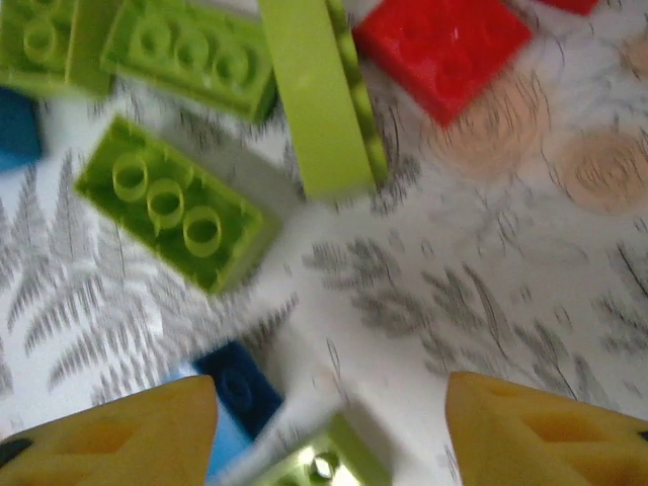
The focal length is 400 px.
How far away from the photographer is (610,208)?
0.124 meters

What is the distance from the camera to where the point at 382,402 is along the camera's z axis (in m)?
0.135

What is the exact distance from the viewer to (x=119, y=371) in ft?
0.503

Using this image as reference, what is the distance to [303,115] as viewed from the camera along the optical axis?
0.361 ft

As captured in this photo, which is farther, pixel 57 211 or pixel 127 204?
pixel 57 211

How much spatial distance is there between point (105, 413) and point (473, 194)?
11.7 centimetres

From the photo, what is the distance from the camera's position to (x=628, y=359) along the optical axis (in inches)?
4.81

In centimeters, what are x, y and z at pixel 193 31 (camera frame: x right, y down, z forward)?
(-4.7, -7.5, 14.0)

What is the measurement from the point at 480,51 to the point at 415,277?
0.236ft

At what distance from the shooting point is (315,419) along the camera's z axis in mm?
139

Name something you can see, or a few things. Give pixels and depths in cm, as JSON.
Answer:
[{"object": "blue brick", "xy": [238, 389], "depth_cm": 12.6}, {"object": "lime brick", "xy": [324, 469], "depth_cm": 12.3}]

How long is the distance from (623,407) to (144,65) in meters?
0.200

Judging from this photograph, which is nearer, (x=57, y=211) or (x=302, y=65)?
(x=302, y=65)

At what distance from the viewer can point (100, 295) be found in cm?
15.5

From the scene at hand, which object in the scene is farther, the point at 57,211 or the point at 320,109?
the point at 57,211

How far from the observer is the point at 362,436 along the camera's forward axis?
0.136 m

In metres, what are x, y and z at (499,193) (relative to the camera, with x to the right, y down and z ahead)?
(0.057, -0.016, 0.130)

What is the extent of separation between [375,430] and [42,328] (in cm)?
13.9
